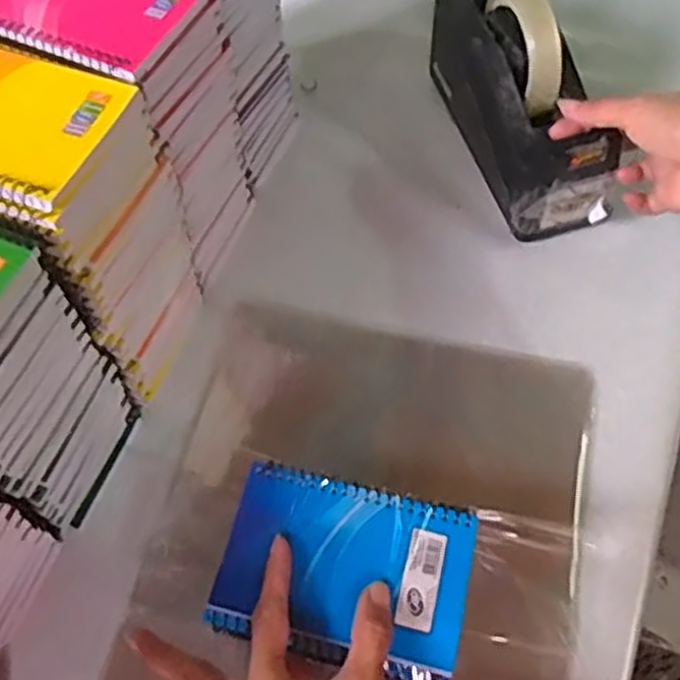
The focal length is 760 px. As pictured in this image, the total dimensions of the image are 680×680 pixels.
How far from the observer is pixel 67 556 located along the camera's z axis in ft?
1.561

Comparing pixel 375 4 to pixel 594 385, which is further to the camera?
pixel 375 4

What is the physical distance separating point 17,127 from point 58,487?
8.09 inches

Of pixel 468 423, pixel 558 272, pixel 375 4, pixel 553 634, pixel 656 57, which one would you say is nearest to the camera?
pixel 553 634

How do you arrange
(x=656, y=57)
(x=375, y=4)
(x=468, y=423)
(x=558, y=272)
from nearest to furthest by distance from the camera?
(x=468, y=423) → (x=558, y=272) → (x=656, y=57) → (x=375, y=4)

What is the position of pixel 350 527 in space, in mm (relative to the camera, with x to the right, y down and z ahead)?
(6, 103, 423)

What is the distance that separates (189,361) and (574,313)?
0.900 ft

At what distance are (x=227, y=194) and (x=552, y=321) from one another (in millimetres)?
251

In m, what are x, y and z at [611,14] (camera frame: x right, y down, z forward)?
(0.247, -0.296, 0.678)

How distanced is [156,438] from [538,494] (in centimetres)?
25.1

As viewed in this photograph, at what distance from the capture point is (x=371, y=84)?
0.672 m

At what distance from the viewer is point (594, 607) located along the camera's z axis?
0.450 m

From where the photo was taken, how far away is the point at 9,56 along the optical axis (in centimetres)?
38.9

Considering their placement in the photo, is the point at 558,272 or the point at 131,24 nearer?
the point at 131,24

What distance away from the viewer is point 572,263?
0.556 metres

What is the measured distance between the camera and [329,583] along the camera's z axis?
0.408 meters

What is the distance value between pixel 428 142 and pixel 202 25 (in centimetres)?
24.4

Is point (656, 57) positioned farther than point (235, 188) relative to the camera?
Yes

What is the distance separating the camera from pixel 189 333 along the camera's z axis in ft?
1.780

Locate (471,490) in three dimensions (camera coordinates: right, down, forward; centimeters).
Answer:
(8.4, 9.6, 49.0)

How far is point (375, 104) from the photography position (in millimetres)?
657

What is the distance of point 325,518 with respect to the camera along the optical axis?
42.5 cm

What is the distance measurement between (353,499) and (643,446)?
20.1cm
